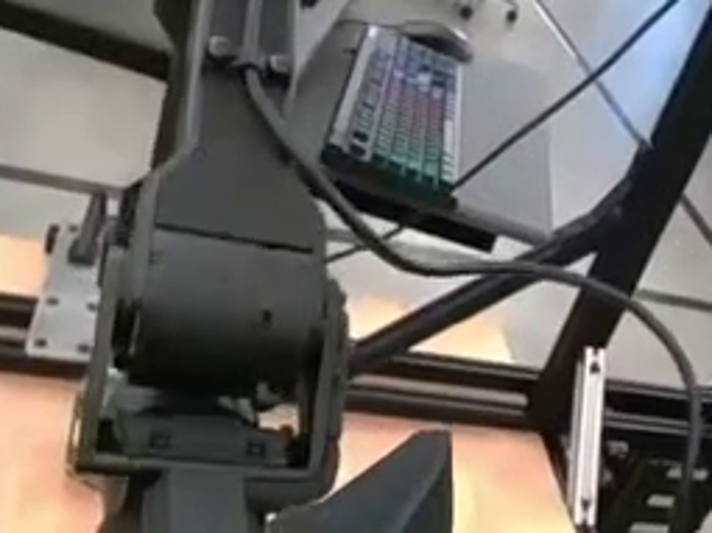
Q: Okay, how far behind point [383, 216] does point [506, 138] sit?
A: 6.4 inches
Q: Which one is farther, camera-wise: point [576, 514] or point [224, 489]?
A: Point [576, 514]
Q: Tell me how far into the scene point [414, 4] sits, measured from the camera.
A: 179.0 inches
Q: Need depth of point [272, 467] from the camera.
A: 12.0 inches
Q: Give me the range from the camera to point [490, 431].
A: 32.0 inches
